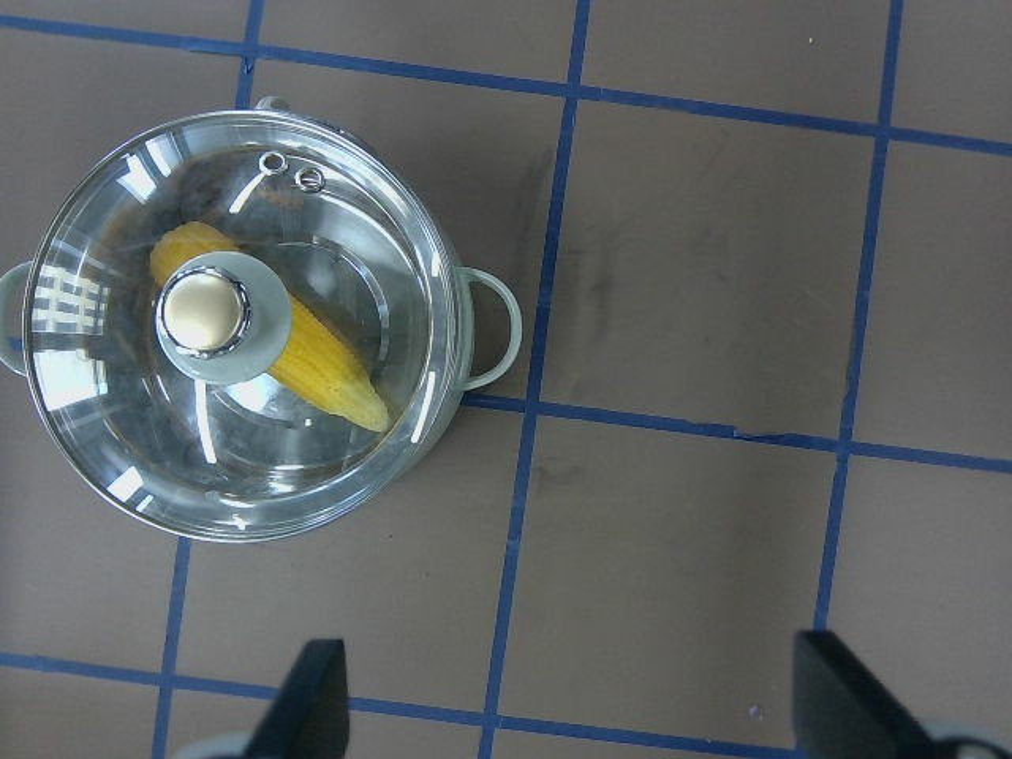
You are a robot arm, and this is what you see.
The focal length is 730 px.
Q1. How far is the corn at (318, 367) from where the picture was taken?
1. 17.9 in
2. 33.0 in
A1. 1. 17.9 in

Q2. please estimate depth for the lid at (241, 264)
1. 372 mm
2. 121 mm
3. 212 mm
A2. 1. 372 mm

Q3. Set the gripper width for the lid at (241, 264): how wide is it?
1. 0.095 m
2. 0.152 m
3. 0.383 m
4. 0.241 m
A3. 4. 0.241 m

